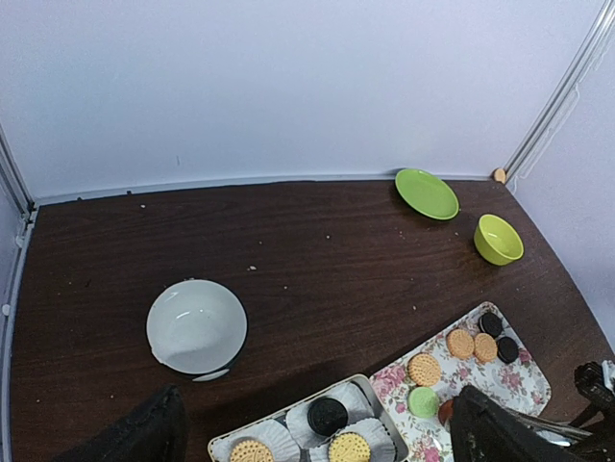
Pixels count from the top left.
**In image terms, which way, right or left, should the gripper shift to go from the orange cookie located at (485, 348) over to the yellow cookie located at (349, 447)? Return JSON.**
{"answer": "left"}

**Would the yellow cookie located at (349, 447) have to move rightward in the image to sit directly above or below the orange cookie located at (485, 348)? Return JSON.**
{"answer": "yes"}

